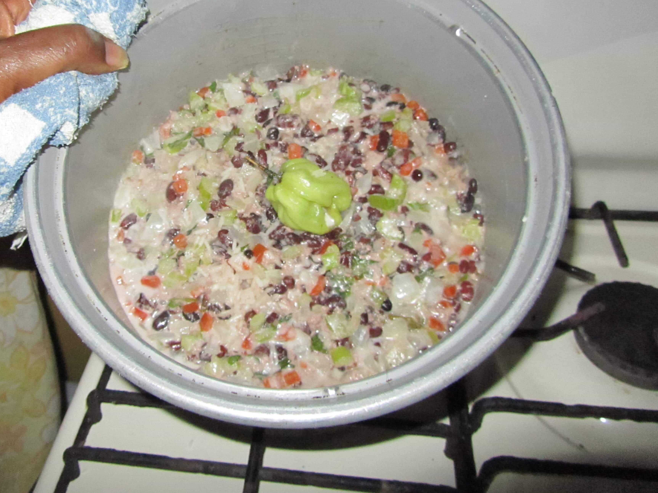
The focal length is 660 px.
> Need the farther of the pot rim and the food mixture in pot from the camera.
The food mixture in pot.
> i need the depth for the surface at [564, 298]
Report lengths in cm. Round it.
44 cm.
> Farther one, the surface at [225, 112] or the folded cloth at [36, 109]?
The surface at [225, 112].
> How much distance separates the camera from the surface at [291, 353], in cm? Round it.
39 cm.
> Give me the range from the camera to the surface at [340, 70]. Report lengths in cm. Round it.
47 cm.
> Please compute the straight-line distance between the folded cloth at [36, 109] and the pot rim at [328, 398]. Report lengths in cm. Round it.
19 cm.
